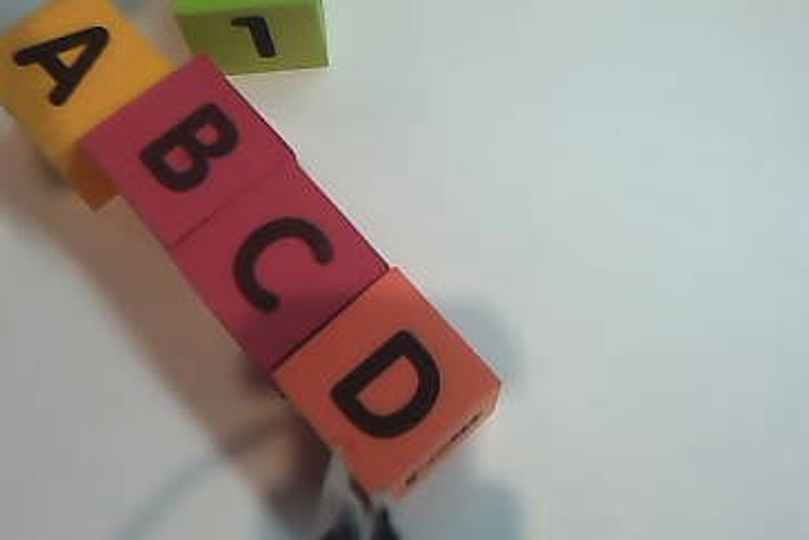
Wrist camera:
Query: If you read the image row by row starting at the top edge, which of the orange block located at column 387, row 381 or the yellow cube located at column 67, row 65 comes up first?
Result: The yellow cube
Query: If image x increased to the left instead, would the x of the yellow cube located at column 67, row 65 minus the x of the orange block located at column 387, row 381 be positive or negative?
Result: Positive
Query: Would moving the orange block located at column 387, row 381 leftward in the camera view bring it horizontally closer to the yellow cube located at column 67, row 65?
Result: Yes
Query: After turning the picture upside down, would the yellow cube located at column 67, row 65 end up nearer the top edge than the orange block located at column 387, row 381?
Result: No
